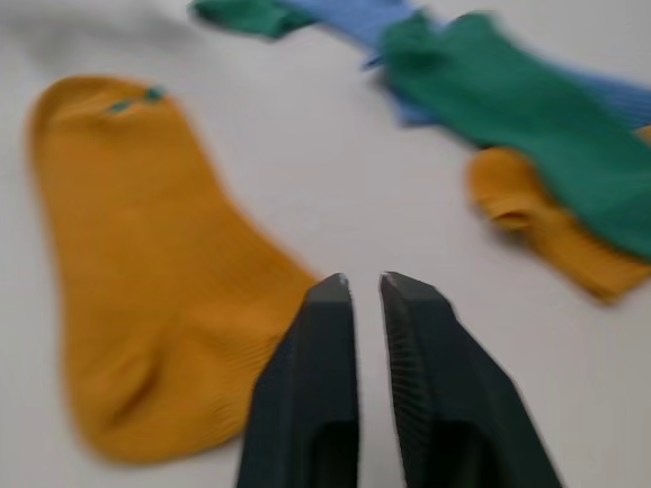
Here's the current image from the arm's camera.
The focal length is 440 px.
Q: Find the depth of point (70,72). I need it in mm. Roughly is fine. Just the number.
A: 259
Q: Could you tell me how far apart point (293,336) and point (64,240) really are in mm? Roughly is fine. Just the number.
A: 141
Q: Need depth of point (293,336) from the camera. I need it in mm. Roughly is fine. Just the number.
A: 74
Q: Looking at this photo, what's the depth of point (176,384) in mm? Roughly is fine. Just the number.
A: 140
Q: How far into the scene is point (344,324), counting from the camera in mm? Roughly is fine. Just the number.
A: 74
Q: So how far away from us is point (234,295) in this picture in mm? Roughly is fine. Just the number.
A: 162
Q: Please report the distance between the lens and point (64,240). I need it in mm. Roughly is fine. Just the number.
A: 174
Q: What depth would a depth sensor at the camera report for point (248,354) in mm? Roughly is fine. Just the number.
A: 147
